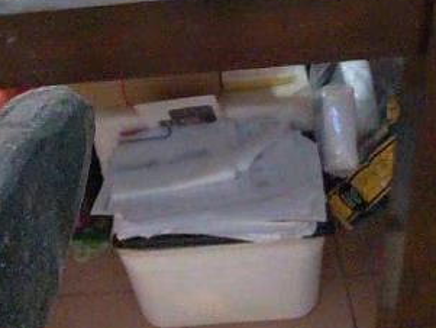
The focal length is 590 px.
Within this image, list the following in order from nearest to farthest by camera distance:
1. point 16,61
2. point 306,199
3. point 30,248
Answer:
point 30,248 → point 16,61 → point 306,199

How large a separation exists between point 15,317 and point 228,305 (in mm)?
880

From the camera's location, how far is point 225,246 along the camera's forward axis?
2.718 feet

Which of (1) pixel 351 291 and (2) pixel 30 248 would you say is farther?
(1) pixel 351 291

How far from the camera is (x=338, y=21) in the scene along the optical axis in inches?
16.13

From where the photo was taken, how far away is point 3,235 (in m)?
0.068

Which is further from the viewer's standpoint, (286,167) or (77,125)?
(286,167)

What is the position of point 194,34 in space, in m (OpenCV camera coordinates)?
(-0.016, -0.092, 0.407)

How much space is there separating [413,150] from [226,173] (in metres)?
0.398

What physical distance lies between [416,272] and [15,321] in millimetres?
564

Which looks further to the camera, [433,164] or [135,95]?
[135,95]

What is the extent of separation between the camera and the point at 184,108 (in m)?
0.927

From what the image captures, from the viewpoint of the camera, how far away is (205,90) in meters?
0.962

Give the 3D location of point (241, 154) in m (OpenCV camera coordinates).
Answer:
(0.035, -0.016, 0.888)

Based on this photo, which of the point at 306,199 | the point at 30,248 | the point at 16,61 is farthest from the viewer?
the point at 306,199

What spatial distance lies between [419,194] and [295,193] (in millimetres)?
321

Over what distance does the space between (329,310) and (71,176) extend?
36.77 inches

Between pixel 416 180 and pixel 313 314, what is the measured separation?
1.672 ft

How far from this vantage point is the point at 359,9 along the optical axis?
40.3 centimetres

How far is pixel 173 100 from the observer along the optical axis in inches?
36.32

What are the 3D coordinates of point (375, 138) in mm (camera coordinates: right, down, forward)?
(248, -41, 921)

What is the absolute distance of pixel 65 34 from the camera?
0.401 metres

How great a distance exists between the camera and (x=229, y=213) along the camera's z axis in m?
0.823
